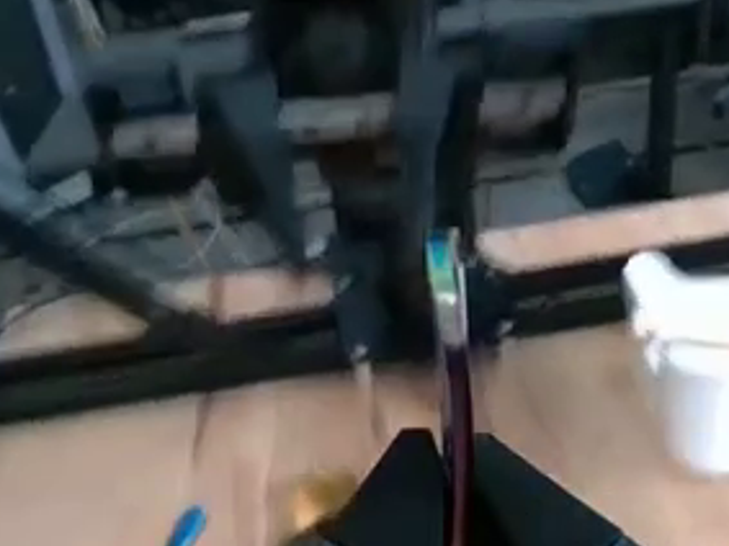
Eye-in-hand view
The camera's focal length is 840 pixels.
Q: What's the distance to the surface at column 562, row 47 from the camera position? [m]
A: Its depth is about 0.311 metres.
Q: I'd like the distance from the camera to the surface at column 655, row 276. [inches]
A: Depth: 20.7 inches.
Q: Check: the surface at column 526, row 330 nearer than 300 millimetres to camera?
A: no
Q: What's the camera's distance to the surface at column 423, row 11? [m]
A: It's 0.309 metres away.
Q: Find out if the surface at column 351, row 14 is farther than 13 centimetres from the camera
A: yes
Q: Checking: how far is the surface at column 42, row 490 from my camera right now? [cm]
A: I'd estimate 53.1 centimetres.
